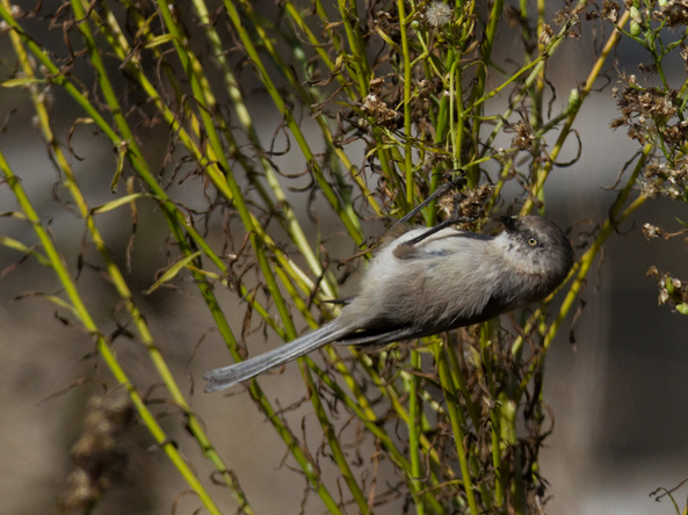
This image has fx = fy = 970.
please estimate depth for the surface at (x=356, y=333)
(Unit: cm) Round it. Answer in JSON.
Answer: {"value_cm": 25}
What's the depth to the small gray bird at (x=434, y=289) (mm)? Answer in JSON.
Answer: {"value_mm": 253}
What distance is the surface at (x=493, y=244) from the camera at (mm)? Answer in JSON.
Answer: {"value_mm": 260}
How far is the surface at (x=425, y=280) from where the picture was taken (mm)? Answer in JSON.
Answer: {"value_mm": 258}
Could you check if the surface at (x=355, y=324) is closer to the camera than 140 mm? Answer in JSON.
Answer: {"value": false}
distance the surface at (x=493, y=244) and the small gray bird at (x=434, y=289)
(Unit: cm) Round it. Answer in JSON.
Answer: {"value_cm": 2}
